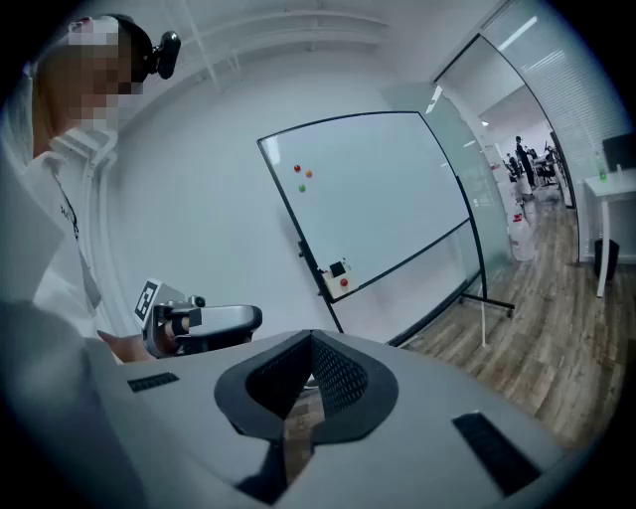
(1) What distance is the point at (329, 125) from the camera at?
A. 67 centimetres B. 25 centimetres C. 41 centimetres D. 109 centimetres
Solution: A. 67 centimetres
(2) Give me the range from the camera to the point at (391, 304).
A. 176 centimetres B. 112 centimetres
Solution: B. 112 centimetres
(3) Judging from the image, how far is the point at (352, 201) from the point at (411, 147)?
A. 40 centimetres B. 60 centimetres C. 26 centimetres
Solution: B. 60 centimetres
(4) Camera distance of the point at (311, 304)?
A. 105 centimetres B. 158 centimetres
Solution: A. 105 centimetres
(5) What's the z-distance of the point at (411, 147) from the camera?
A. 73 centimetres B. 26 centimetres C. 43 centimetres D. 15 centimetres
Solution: A. 73 centimetres
